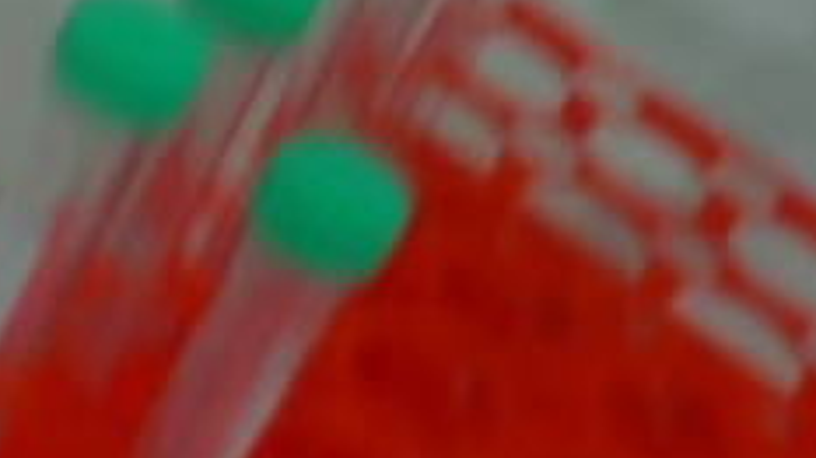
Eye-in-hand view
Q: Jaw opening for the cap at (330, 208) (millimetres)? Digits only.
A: 20
